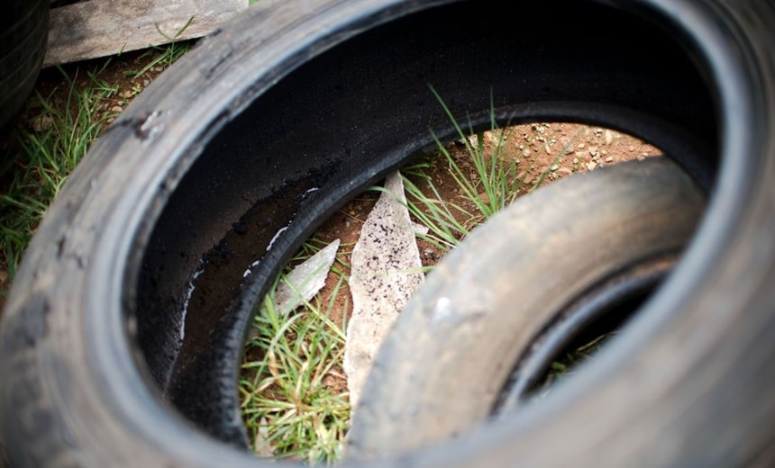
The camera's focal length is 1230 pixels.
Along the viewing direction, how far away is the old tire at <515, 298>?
Looks like 87 cm.

